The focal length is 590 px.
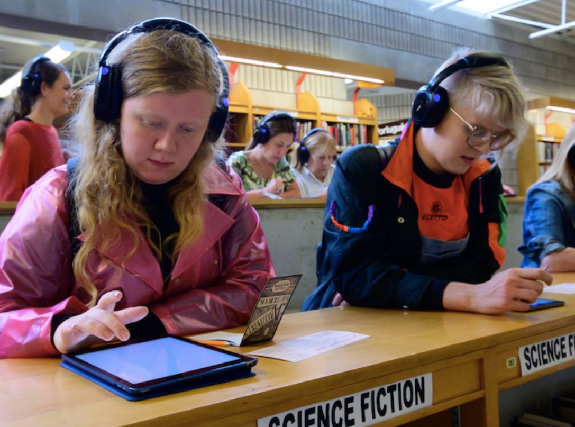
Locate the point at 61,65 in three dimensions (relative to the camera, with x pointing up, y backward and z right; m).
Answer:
(0.75, -2.99, -1.15)

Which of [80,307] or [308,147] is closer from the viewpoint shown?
[80,307]

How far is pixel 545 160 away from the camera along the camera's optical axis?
10.2m

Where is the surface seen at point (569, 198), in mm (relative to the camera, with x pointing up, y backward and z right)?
(61, -2425, 1165)

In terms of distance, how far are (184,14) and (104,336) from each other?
5.30 metres

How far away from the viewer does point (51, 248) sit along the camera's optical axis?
1.11m

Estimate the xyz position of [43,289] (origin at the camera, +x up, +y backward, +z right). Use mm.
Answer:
(-142, -1107, -457)

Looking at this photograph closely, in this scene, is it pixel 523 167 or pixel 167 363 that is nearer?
pixel 167 363

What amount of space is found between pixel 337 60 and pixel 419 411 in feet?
18.5

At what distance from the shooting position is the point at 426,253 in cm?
161

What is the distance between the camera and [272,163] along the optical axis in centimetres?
411

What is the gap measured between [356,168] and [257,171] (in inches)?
101

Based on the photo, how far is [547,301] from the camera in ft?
4.85

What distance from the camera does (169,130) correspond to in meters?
1.14

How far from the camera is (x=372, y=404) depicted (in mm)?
911

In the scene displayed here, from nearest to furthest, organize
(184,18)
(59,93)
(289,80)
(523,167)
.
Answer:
(59,93), (184,18), (289,80), (523,167)

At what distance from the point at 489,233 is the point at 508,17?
8147 mm

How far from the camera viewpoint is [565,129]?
1075 cm

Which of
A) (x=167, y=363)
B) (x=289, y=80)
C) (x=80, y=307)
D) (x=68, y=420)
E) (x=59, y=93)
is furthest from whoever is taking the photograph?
(x=289, y=80)

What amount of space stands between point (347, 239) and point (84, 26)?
4311 mm

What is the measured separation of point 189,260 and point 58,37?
771 cm

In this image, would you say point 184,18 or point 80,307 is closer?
point 80,307

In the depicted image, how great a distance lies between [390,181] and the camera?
1.56 meters
